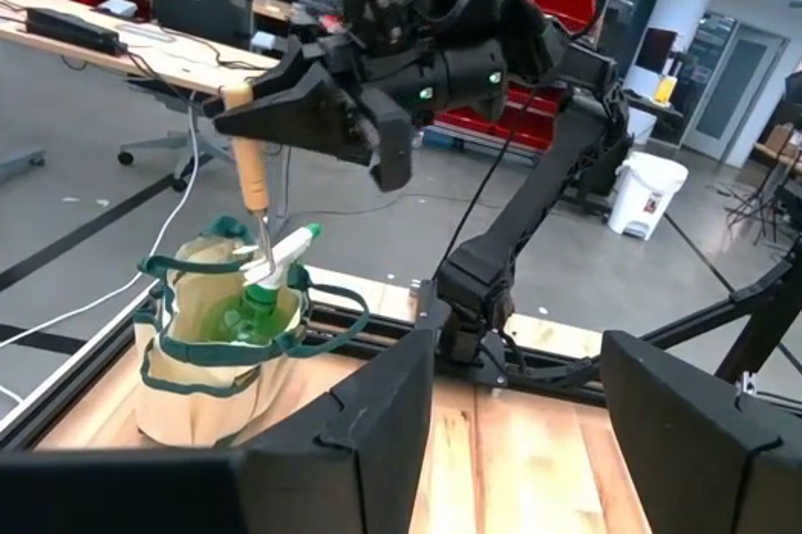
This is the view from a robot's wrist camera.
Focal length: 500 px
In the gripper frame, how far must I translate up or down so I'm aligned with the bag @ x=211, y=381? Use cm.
down by 15.8cm
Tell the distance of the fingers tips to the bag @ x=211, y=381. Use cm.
35.8cm
